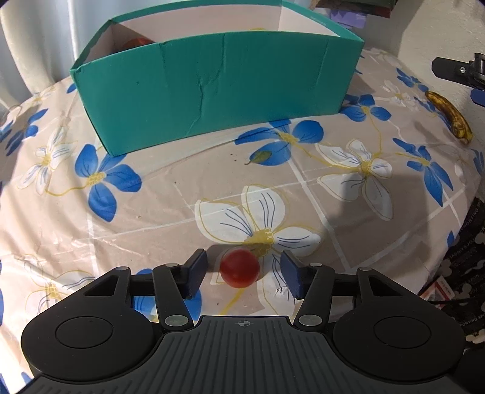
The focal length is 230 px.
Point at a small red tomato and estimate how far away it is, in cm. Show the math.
Position in the image: (239, 265)
Edge pixels: (225, 253), (253, 282)
Apparent size = √((253 - 225)² + (282 - 253)²) = 40 px
Actual size ≈ 2.7 cm
Depth = focal length × actual size / apparent size = 230 × 2.7 / 40 = 15.5 cm
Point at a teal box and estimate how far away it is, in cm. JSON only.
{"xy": [223, 65], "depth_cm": 16.5}
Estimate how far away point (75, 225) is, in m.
0.168
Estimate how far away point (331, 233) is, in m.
0.181
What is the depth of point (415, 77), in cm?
39.6
